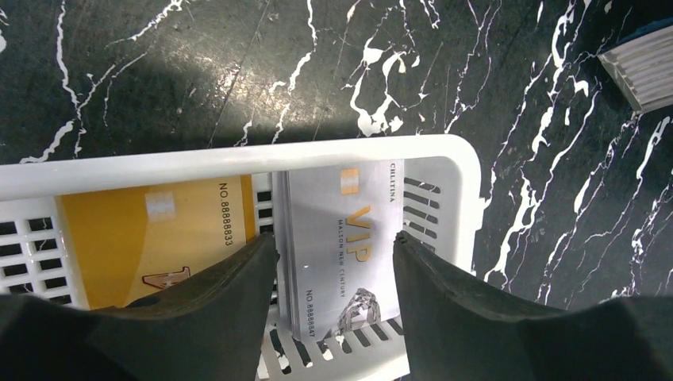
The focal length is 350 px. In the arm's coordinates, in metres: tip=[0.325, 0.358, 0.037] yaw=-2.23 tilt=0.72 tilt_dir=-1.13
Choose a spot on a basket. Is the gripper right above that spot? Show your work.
Basket: at (365, 356)
Spot straight below the gripper: (331, 236)
Offset right in the picture ≈ 0.011 m
Offset up in the picture ≈ -0.056 m
Picture right, in the arm's axes = (cos(yaw), sin(yaw)) = (cos(-2.23), sin(-2.23)) = (-0.612, -0.790)
Picture up, in the arm's axes = (-sin(yaw), cos(yaw)) = (0.790, -0.612)
Move = offset right × picture right + offset up × picture up = 0.011 × (-0.612, -0.790) + (-0.056) × (0.790, -0.612) = (-0.051, 0.026) m
Target = tip + move = (0.325, 0.358) + (-0.051, 0.026) = (0.274, 0.384) m
Distance to move = √((-0.051)² + 0.026²) = 0.057 m
Lined up (within 0.02 m)? 0.057 ≥ 0.02, so no
